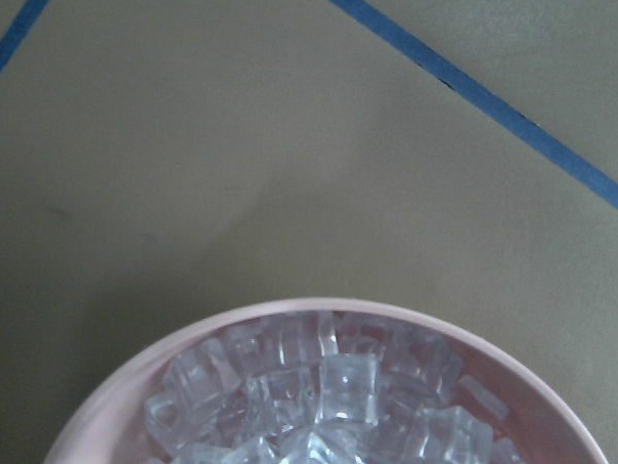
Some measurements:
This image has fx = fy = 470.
Do you think the point at x=124, y=45 or the point at x=134, y=455 is closer to the camera?
The point at x=134, y=455
